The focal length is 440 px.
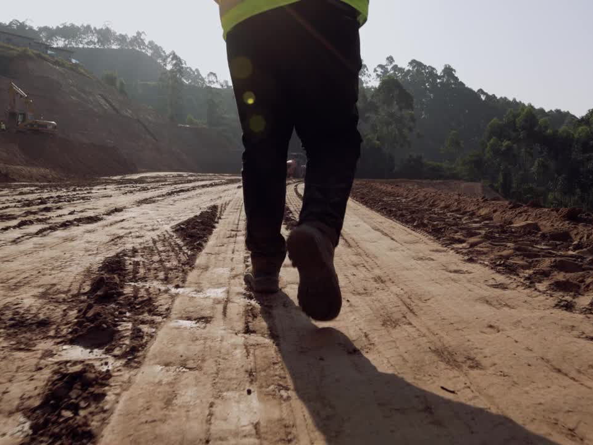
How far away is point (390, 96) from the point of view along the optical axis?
65644 millimetres

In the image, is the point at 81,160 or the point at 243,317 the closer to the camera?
the point at 243,317

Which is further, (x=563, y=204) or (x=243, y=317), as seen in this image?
(x=563, y=204)

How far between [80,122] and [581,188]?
42.8 meters

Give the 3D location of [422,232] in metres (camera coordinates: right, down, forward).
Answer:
(1.16, 0.09, 4.04)

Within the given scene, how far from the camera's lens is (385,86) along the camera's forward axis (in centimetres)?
6539

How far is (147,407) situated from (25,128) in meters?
25.0

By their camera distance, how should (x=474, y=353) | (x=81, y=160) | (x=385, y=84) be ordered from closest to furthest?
1. (x=474, y=353)
2. (x=81, y=160)
3. (x=385, y=84)

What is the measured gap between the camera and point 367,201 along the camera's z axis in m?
8.06

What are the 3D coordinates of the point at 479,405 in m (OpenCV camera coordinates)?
(0.46, 0.46, 1.10)

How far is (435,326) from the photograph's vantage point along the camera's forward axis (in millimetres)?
1643

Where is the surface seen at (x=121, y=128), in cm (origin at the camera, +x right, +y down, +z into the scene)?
(-1547, -827, 3870)

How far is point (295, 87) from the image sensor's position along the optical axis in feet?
5.93

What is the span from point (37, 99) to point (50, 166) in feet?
64.1

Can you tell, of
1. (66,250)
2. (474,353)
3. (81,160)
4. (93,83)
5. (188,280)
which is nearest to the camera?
(474,353)

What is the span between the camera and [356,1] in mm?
1790

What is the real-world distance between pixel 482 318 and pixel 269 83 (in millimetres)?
1272

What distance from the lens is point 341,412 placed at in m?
1.07

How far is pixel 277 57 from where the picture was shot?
1.76 metres

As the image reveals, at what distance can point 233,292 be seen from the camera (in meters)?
2.03

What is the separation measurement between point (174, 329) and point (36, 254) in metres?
1.49

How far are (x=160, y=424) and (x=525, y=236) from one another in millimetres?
3576

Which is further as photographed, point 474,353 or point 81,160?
point 81,160
